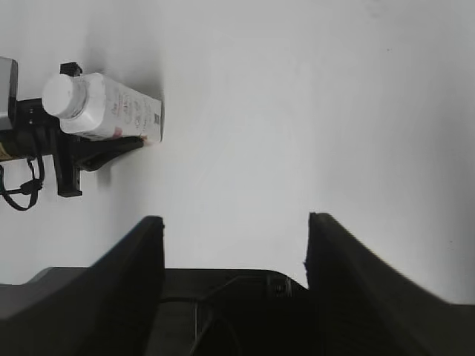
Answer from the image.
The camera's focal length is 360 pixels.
<question>fingers to the white cap how far
[A] 13.6cm [B] 27.6cm</question>
<answer>[B]</answer>
<question>What's the depth to the bottle?
[A] 54.3cm [B] 21.7cm [C] 34.4cm</question>
<answer>[C]</answer>
<question>Is the gripper to the left of the bottle in the image?
[A] Yes [B] No</question>
<answer>[B]</answer>
